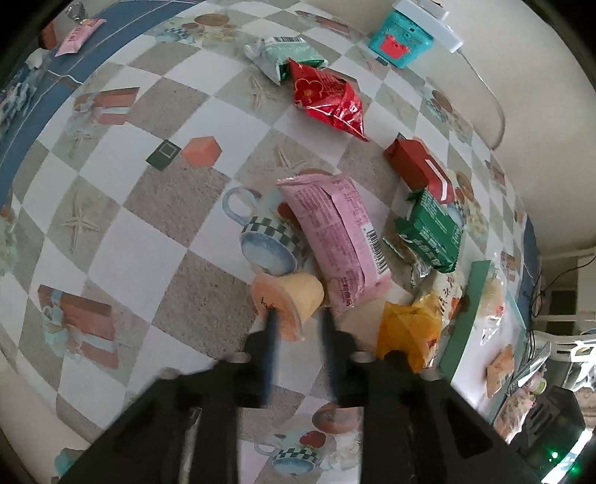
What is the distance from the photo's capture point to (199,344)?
0.14 meters

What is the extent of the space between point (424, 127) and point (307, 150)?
19.4 cm

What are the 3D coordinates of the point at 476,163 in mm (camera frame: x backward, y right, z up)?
(-284, 315, 162)

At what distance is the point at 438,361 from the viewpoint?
0.698 feet

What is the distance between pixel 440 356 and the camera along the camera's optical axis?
0.21 m

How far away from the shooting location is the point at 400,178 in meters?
0.21

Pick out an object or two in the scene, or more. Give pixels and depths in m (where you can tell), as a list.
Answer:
- small orange jelly cup (287, 302): 0.133 m
- small pink packet (78, 35)

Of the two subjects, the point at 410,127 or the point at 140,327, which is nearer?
the point at 140,327

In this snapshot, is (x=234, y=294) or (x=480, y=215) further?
(x=480, y=215)

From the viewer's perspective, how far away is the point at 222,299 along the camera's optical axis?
0.499ft

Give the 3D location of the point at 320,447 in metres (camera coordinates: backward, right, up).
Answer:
(-0.160, 0.022, -0.182)

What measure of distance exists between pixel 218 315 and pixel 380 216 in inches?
6.36

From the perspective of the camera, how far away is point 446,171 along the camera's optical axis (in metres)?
0.24

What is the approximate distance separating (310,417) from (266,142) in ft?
0.78

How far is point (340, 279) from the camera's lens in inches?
5.81

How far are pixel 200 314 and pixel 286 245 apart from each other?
0.08 m

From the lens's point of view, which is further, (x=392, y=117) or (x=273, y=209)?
(x=392, y=117)

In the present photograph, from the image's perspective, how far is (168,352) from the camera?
13.5 cm
